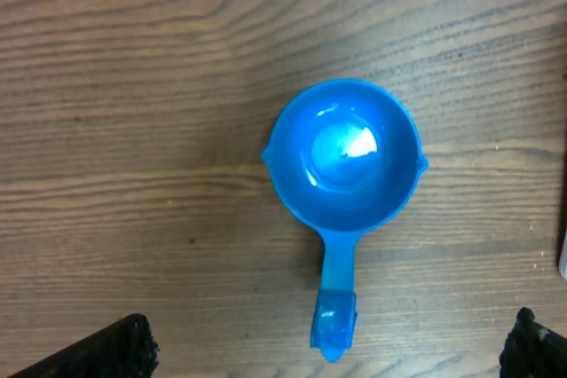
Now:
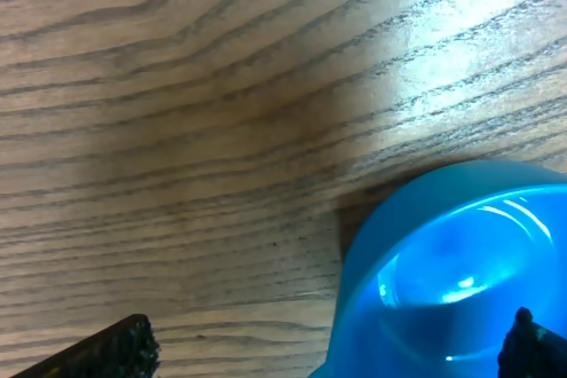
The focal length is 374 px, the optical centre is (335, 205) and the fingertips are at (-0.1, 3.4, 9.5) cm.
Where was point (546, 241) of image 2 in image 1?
[365, 124]
